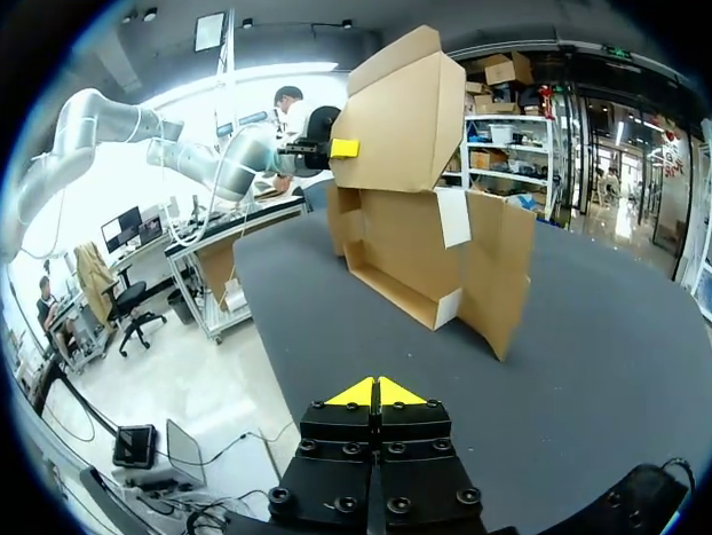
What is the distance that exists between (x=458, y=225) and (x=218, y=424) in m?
1.251

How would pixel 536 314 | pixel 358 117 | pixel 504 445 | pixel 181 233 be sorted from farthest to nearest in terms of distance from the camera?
pixel 181 233 > pixel 358 117 > pixel 536 314 > pixel 504 445

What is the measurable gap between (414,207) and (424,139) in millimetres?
93

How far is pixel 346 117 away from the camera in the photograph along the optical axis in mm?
294

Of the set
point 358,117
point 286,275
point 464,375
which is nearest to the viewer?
point 464,375

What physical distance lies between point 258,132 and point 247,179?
109 millimetres

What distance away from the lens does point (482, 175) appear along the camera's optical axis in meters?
2.763

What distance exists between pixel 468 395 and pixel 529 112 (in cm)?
281.3

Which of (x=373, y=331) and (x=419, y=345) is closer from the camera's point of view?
(x=419, y=345)

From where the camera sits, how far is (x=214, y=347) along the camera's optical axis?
1391 mm

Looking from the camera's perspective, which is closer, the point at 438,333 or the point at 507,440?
the point at 507,440

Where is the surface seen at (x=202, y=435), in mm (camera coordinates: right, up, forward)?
(-733, -743, 733)

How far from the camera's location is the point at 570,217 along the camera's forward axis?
1.699 meters

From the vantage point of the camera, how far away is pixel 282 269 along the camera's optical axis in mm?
440

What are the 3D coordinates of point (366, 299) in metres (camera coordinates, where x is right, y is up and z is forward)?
(0.014, -0.042, 0.312)

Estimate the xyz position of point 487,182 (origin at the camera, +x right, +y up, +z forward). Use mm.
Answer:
(1746, 1190, 2783)

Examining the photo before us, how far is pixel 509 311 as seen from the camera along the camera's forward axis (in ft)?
0.540

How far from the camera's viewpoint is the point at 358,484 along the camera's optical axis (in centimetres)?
4.8

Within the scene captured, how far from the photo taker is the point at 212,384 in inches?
43.03

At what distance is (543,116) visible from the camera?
150.1 centimetres

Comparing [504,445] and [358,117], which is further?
[358,117]

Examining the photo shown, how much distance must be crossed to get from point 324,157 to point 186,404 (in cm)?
141.5

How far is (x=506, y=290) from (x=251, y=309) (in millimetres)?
327
